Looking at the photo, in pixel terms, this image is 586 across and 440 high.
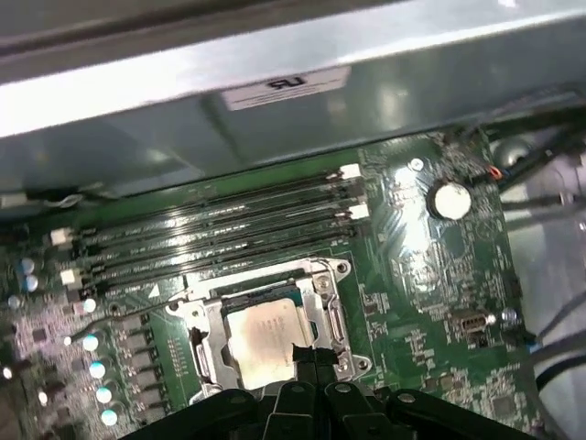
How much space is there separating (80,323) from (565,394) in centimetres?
29.4

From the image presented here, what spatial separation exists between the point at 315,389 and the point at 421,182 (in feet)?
0.43

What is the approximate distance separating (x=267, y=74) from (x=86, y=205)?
6.25 inches

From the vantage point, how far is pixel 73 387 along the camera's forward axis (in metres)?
0.20

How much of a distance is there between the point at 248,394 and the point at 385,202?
131mm

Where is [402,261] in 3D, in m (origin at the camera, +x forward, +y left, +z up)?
(0.204, -0.062, -0.020)

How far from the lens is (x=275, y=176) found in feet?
0.65

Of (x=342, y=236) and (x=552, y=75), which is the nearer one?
(x=552, y=75)

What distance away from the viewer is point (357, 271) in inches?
7.99

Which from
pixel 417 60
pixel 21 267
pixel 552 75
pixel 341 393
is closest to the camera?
pixel 417 60

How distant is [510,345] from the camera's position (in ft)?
0.67

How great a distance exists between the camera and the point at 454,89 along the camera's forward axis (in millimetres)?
126

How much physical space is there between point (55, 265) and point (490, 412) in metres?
0.26

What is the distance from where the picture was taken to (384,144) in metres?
0.20

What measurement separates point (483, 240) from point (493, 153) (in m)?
0.06

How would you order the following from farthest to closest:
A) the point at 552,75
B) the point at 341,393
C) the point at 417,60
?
the point at 552,75
the point at 341,393
the point at 417,60

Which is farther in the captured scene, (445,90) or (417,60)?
(445,90)

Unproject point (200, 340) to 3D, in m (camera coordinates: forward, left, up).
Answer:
(0.196, 0.049, -0.062)

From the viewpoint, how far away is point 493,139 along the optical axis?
0.22 m

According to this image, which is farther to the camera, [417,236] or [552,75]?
[417,236]

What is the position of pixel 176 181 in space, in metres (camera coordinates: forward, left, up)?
(0.193, 0.061, 0.023)

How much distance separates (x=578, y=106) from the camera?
0.21 metres

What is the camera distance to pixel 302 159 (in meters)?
0.20
